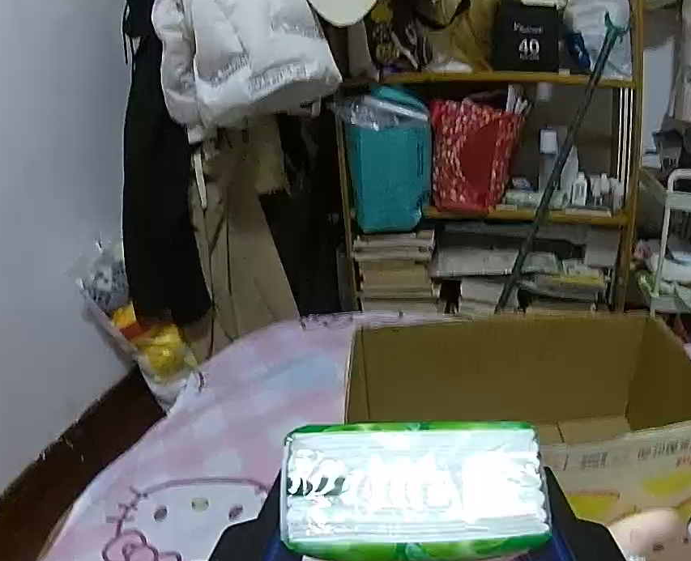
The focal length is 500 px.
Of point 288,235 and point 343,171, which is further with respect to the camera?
point 288,235

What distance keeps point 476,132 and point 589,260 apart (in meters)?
0.43

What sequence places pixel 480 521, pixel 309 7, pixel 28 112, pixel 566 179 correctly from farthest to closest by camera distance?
1. pixel 566 179
2. pixel 28 112
3. pixel 309 7
4. pixel 480 521

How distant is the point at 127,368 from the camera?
1290 millimetres

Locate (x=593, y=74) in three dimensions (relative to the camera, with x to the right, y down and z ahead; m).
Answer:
(0.504, -0.459, 0.911)

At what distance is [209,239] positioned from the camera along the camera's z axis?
1.14 metres

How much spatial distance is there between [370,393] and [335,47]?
0.92 m

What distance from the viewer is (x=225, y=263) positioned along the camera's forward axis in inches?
46.76

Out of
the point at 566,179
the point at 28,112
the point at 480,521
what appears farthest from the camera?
the point at 566,179

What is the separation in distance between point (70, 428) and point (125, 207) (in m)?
0.56

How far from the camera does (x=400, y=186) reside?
43.56 inches

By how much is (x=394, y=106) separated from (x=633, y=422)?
2.849 feet

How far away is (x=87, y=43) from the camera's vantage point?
3.454 ft

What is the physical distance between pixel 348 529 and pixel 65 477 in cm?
127.2

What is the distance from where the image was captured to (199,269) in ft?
3.75

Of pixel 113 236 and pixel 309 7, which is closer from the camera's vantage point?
pixel 309 7

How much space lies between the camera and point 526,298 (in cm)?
119.9

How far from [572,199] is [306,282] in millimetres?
698

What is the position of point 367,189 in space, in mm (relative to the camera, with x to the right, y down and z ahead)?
(46, -207, 1127)

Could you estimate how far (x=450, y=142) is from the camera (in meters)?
1.08

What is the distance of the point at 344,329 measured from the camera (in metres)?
0.64

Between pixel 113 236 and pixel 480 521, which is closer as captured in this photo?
pixel 480 521

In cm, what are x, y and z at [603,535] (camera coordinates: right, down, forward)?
(4.7, 4.7, 7.5)
